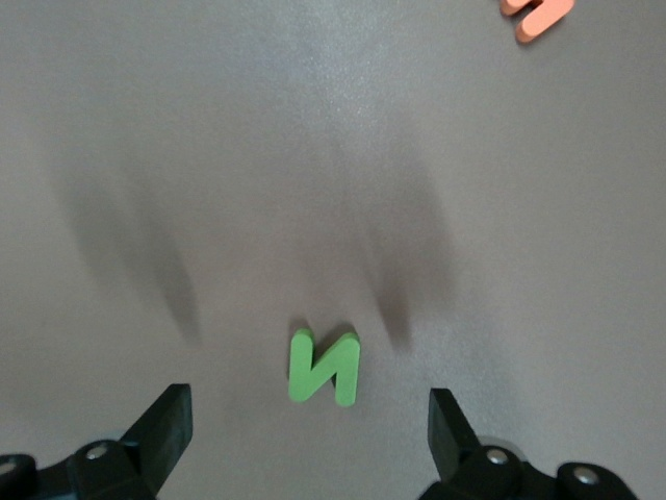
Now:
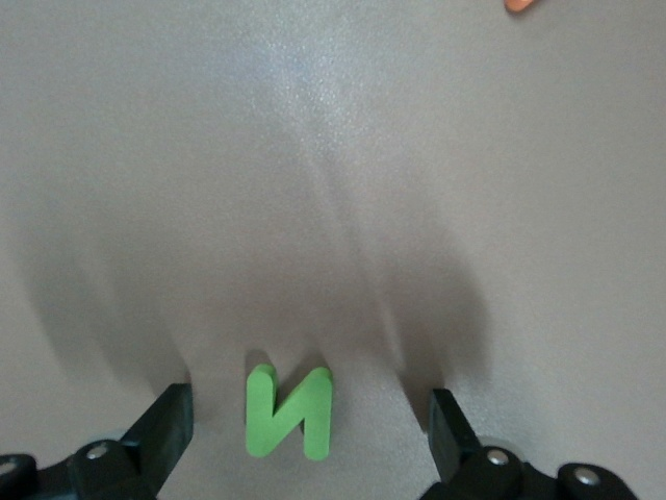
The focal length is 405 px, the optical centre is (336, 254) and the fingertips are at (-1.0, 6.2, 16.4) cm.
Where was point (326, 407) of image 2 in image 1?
[354, 364]
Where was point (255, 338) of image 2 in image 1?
[297, 307]
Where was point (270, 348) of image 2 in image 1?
[308, 315]
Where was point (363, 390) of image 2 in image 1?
[384, 352]
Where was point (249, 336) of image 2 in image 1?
[292, 306]
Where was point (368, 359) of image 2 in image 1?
[388, 329]
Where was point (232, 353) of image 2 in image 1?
[278, 319]
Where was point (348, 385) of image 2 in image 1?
[371, 348]
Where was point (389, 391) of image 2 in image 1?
[405, 353]
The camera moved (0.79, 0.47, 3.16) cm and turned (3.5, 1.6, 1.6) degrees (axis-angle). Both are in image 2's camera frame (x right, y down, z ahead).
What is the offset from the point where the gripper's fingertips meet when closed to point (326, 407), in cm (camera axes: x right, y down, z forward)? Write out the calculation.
Same point in image 1: (354, 364)
Lens distortion: small
Without the rotation = (354, 364) rotated by (-3.5, -1.6, -1.6) degrees = (346, 391)
Shift in x = 346 − 326 = 20 px
Pixels from centre = 346 − 336 = 10 px
Depth = (focal length × move right − pixels from centre × move ahead) / shift = (405 × 0.79 − 10 × 3.16) / 20 = (319.95 − 31.6) / 20 = 288.35 / 20 = 14.4 cm
Right of the camera = (x − centre x) × depth / focal length = (326 − 336) × 14.4 / 405 = -0.4 cm
Down from the camera = (y − centre y) × depth / focal length = (407 − 254) × 14.4 / 405 = 5.4 cm
Offset = (right, down, depth) − fingertips = (-0.4, 5.4, 14.4) − (-1.0, 6.2, 16.4) = (0.6, -0.8, -2.0) cm
Between the fingers? yes
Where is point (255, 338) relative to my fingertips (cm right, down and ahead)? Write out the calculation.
Same point in image 1: (297, 307)
Lens distortion: small
Without the rotation = (297, 307) rotated by (-3.5, -1.6, -1.6) degrees = (287, 334)
Shift in x = 287 − 255 = 32 px
Pixels from centre = 287 − 336 = -49 px
Depth = (focal length × move right − pixels from centre × move ahead) / shift = (405 × 0.79 − (-49) × 3.16) / 32 = (319.95 − (-154.84)) / 32 = 474.79 / 32 = 14.8 cm
Right of the camera = (x − centre x) × depth / focal length = (255 − 336) × 14.8 / 405 = -3.0 cm
Down from the camera = (y − centre y) × depth / focal length = (338 − 254) × 14.8 / 405 = 3.1 cm
Offset = (right, down, depth) − fingertips = (-3.0, 3.1, 14.8) − (-1.0, 6.2, 16.4) = (-2.0, -3.1, -1.6) cm
Between the fingers? no
